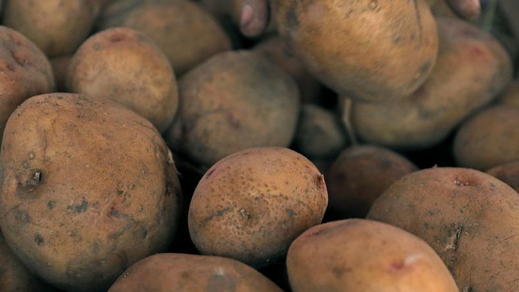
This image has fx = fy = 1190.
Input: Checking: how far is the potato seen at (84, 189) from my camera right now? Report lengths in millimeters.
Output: 521 millimetres
